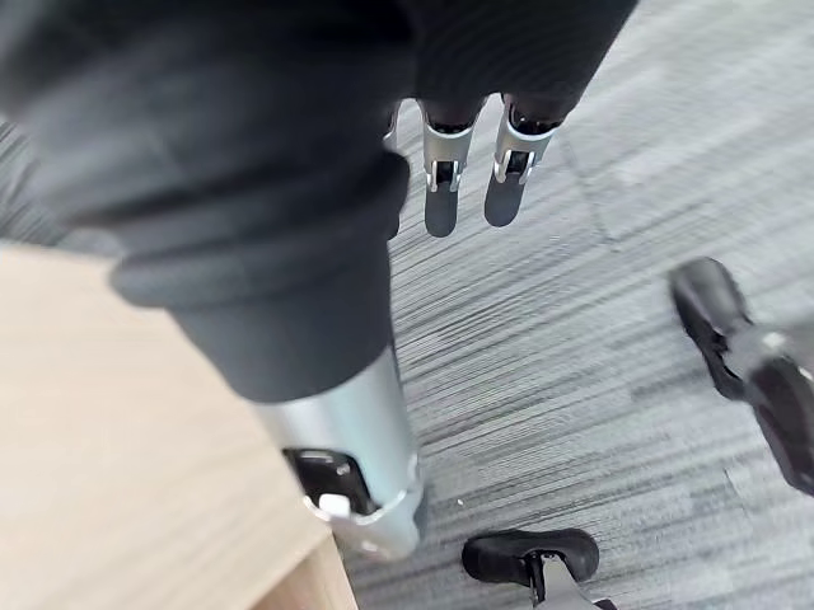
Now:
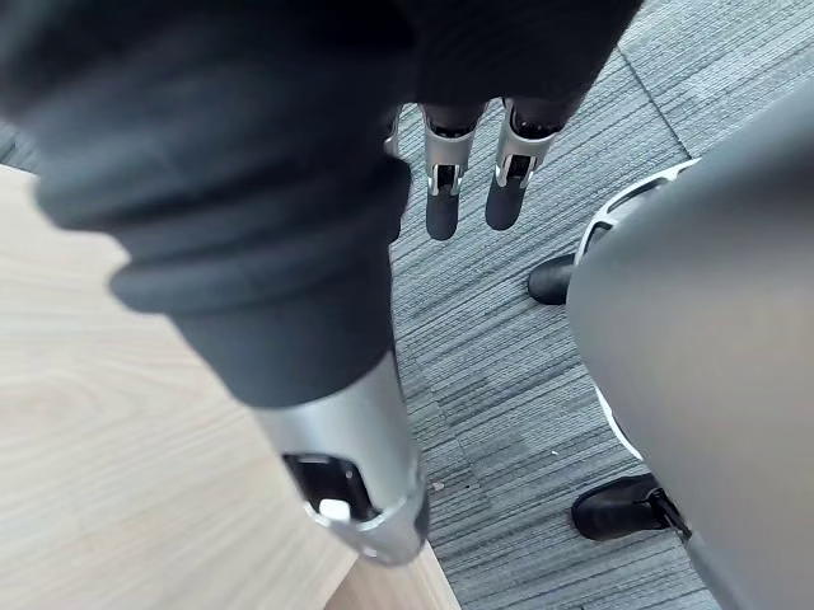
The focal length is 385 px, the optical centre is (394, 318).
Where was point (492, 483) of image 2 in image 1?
hidden
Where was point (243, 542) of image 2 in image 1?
[122, 563]
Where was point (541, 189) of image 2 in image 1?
[472, 255]
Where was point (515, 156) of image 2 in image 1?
on the gripper
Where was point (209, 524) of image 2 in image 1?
[90, 546]
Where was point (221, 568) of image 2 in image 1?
[93, 584]
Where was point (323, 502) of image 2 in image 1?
on the gripper
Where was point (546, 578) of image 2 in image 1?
out of view
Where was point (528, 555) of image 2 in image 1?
[430, 597]
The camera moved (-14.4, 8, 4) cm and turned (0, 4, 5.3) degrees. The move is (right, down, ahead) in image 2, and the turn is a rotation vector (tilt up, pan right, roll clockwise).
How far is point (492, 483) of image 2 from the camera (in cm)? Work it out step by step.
In image 1: hidden, so can't triangulate
Depth by eye ≈ 57.9 cm
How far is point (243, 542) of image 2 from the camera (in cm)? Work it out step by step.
In image 1: (122, 563)
Lens distortion: small
With the camera's turn undone = (122, 563) rotated by (0, -4, -5.3) degrees = (105, 602)
Parallax in x = 105 − 243 = -138 px
Pixels from centre = 105 − 394 = -289 px
Depth = (focal length × move right − pixels from centre × move ahead) / parallax = (385 × (-14.4) − (-289) × 4) / (-138) = (-5544 − (-1156)) / (-138) = -4388 / (-138) = 31.8 cm
